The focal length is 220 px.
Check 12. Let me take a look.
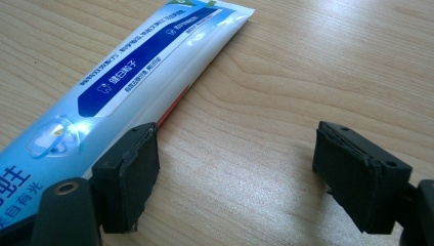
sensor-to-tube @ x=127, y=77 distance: 9.5cm.
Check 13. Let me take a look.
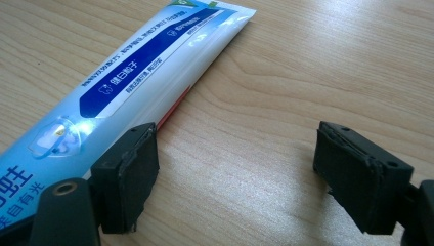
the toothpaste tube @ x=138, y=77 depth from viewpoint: 9.7cm.
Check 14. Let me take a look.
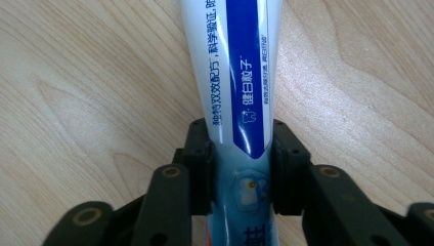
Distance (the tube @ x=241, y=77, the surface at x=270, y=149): 2.8cm.
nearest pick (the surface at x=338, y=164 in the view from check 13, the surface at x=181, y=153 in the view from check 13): The surface at x=338, y=164 in the view from check 13.
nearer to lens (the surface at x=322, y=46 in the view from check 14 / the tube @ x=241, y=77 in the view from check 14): The tube @ x=241, y=77 in the view from check 14.
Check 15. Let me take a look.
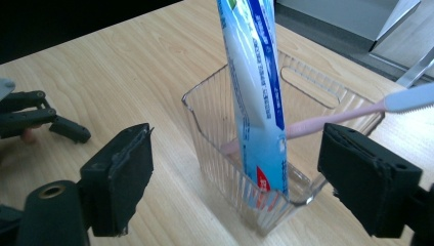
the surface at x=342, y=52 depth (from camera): 136.0cm.
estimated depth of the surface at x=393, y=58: 130.9cm.
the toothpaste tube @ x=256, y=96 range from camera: 16.0cm.
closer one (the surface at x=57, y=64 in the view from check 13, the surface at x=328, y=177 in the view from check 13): The surface at x=328, y=177 in the view from check 13.
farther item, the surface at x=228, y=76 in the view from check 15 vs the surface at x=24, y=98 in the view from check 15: The surface at x=24, y=98 in the view from check 15.
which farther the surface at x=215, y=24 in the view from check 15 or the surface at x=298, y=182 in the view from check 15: The surface at x=215, y=24 in the view from check 15.
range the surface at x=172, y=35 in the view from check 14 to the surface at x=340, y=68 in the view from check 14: 8.6cm.
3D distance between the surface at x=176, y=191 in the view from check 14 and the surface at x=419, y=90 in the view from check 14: 12.5cm.
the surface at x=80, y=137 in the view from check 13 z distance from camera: 8.1cm.
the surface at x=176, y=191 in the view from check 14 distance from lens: 6.2cm.
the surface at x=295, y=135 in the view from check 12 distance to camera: 11.3cm.
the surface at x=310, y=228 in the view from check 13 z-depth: 9.2cm.
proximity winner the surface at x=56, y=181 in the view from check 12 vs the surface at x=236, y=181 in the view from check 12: The surface at x=56, y=181 in the view from check 12.
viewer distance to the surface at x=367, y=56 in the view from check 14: 10.8cm.
